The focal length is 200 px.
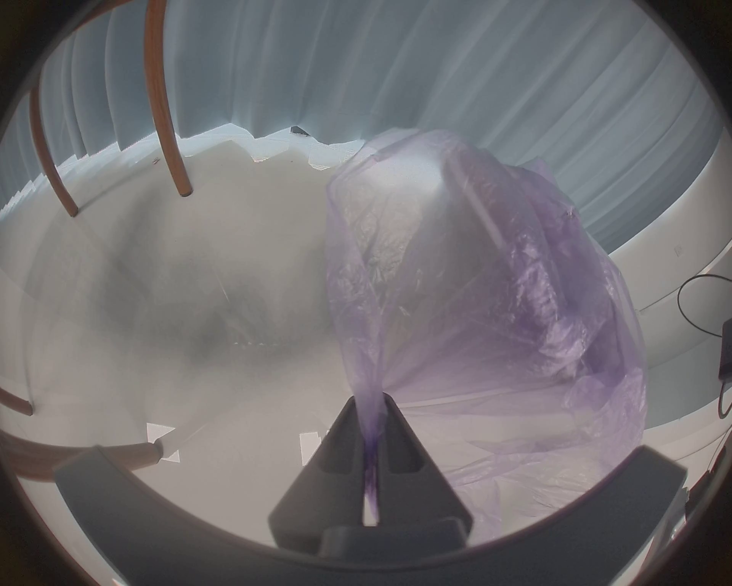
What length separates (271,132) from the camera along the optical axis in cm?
37.8

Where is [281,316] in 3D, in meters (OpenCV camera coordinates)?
(-0.114, 0.031, 0.254)

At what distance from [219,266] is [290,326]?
0.141 meters

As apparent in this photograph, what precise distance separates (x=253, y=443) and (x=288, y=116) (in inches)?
25.51

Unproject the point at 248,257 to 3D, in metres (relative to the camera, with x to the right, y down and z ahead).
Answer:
(-0.179, -0.055, 0.271)

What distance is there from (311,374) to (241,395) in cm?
8.9

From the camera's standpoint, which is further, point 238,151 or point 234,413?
point 238,151

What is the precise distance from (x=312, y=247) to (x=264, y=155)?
30.5 centimetres

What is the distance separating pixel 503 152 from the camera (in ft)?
1.573

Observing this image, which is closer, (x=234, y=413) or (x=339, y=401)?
(x=234, y=413)

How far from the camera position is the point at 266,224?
30.8 cm

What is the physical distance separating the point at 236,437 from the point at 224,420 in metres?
0.024

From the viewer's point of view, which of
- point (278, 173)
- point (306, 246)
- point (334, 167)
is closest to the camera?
point (306, 246)

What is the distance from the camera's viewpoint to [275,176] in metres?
0.365

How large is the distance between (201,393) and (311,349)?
0.149 m

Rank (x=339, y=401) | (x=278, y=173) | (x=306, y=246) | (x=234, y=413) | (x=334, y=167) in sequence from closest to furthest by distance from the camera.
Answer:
(x=234, y=413) → (x=339, y=401) → (x=306, y=246) → (x=278, y=173) → (x=334, y=167)

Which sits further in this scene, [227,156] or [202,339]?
[227,156]

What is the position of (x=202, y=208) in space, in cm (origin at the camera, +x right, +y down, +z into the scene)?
(-29.4, -15.2, 27.4)

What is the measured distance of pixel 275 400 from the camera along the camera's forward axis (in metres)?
0.203

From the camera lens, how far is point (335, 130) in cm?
39.5

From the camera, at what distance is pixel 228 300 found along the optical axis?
0.234 metres

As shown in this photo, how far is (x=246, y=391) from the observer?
0.196 metres

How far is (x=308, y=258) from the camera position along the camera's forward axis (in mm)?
308
